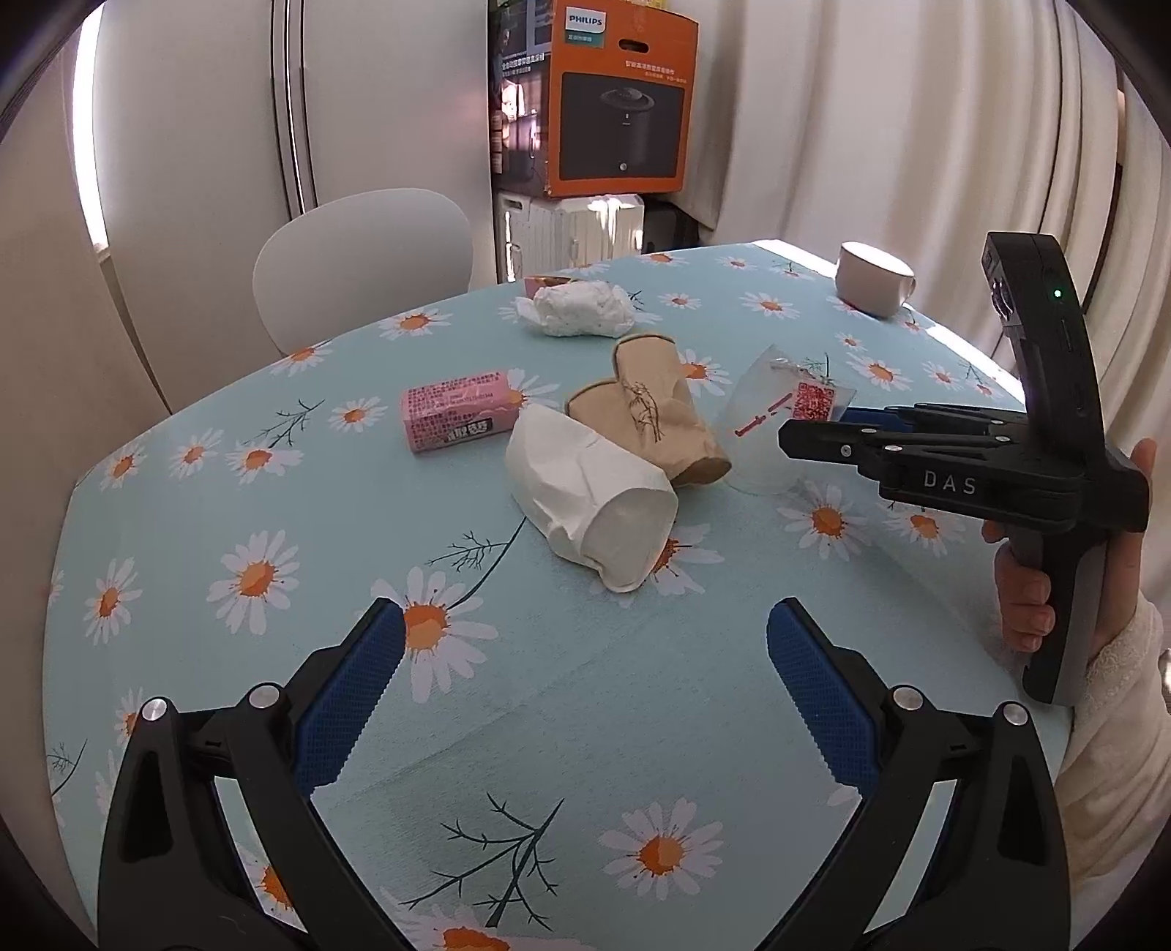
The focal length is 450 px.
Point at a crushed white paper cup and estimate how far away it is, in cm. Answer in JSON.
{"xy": [604, 506], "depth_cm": 17.0}
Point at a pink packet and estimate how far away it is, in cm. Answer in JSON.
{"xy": [469, 407], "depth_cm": 23.4}
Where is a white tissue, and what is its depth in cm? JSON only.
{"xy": [571, 309], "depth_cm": 31.5}
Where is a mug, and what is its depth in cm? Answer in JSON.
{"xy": [876, 282], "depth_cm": 39.8}
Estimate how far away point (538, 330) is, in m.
0.35
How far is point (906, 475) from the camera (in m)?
0.13
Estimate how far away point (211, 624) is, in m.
0.16
